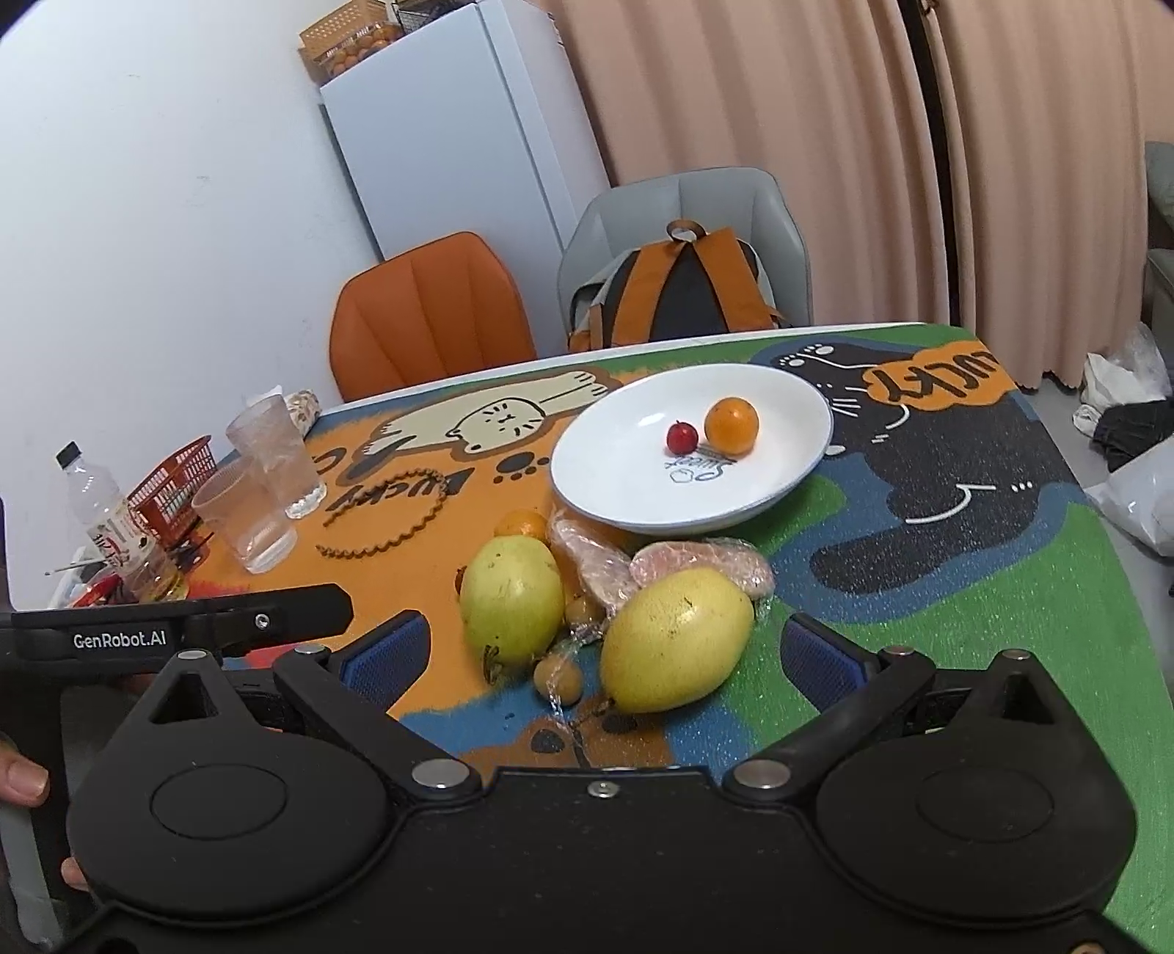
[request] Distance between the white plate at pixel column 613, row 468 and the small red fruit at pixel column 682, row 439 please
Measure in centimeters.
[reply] 5.8
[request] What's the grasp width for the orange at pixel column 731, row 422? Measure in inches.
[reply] 1.6
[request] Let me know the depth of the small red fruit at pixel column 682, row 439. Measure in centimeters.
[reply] 41.9
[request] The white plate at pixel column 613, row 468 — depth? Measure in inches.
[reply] 16.7
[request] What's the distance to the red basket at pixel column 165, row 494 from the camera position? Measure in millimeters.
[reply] 594
